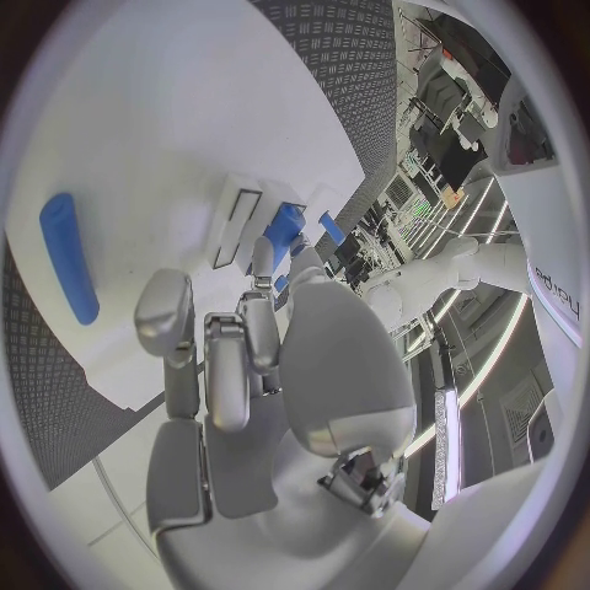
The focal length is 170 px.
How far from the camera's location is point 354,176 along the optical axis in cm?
22.3

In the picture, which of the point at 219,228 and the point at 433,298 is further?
the point at 433,298

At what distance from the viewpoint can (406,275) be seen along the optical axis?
1.047ft

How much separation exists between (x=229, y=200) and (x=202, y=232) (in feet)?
0.084

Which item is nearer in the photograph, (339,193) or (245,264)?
(245,264)

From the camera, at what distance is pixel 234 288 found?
0.186 metres

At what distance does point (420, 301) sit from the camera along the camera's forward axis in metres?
0.305

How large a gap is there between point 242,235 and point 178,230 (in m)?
0.046

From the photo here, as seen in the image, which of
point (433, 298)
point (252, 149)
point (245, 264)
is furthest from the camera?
point (433, 298)

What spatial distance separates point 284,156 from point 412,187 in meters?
2.925

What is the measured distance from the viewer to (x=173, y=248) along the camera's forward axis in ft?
0.273

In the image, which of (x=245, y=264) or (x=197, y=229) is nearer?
(x=197, y=229)

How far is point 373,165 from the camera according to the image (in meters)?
0.250

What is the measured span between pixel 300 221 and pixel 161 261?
0.332 ft

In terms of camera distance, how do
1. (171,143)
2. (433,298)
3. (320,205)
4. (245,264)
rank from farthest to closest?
(433,298) → (320,205) → (245,264) → (171,143)

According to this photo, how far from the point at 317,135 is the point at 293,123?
0.033 meters

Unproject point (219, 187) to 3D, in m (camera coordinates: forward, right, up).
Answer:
(0.081, -0.040, 0.049)

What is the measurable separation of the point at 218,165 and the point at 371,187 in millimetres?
417

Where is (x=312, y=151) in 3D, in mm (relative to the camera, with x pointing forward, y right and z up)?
(117, 19, 95)

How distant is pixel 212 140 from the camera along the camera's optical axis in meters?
0.059

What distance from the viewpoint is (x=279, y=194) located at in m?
0.109

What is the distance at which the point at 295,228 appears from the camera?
0.396ft

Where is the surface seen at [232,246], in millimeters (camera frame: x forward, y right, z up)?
(115, -42, 28)
